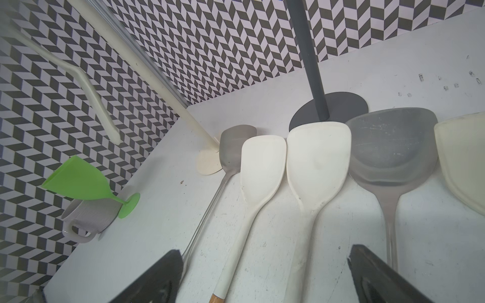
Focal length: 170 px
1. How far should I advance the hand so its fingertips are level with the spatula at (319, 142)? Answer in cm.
~15.6 centimeters
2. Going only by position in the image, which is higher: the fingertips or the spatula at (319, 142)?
the spatula at (319, 142)
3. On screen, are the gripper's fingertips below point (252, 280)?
no
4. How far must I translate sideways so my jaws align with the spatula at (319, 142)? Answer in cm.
8.9 centimeters to the right
